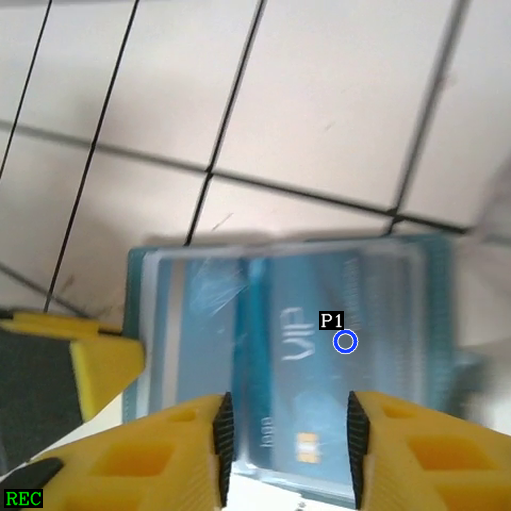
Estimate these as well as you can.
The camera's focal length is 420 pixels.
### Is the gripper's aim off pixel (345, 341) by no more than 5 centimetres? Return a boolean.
True

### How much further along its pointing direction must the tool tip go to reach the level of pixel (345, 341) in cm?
Around 6.0 centimetres to go.

